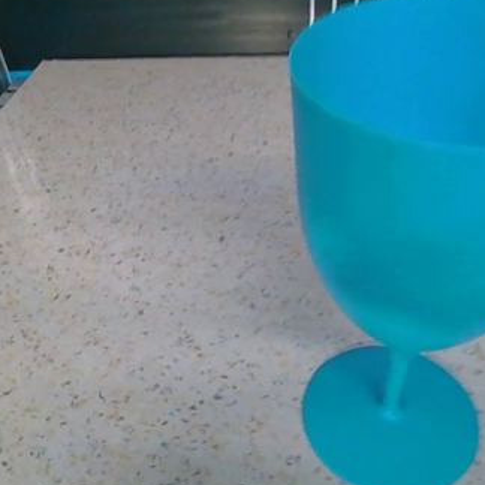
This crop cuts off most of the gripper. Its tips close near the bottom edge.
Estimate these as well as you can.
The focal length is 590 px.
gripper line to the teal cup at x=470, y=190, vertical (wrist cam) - 0.032 meters up.
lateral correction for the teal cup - Right.
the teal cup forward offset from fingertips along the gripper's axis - 0.047 meters.
